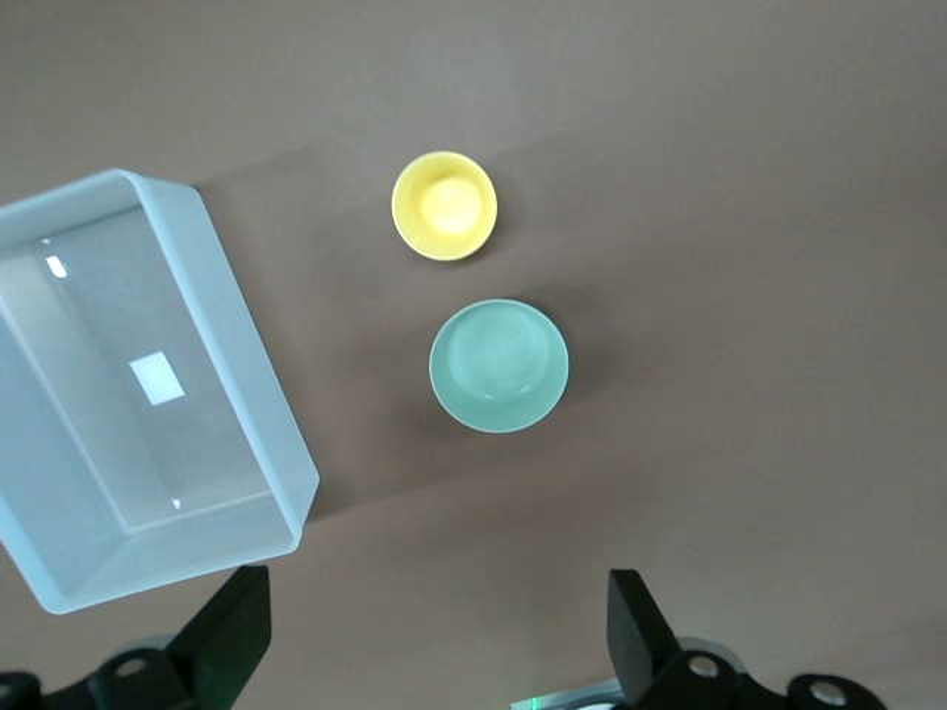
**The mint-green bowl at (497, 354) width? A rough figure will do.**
12 cm

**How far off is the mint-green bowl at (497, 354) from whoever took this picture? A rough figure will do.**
53 cm

